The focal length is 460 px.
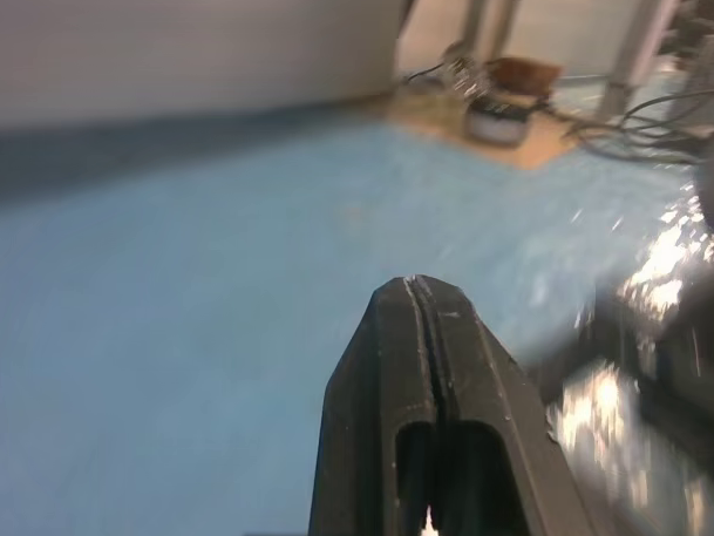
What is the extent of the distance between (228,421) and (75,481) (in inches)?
2.27

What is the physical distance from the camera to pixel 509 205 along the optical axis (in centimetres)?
44.2

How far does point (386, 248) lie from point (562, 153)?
387 millimetres

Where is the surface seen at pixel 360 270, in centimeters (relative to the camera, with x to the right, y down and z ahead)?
(0.3, 0.1, 31.6)

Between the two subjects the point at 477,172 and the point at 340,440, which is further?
the point at 477,172

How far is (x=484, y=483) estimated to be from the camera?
0.200 ft

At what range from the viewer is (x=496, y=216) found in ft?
1.37

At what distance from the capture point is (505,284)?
319 millimetres

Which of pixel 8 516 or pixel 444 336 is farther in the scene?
pixel 8 516

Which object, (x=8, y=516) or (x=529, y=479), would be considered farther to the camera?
(x=8, y=516)

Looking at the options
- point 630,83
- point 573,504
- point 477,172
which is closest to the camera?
point 573,504

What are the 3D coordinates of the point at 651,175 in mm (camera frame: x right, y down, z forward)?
(366, -116, 565)

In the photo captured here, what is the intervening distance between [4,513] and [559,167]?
23.00 inches

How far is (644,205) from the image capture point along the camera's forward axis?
1.554 feet

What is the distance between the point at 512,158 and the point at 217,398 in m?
0.49

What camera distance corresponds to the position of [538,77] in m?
0.83

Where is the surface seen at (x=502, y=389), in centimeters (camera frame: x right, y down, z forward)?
(2.1, 1.8, 6.7)

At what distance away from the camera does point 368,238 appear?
359 millimetres

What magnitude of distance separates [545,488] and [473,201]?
0.41m

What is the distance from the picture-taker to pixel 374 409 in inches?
2.47

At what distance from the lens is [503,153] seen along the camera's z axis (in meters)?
0.59

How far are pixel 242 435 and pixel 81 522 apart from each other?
0.199 feet

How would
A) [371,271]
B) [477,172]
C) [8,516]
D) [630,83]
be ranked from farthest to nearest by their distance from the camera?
[630,83], [477,172], [371,271], [8,516]
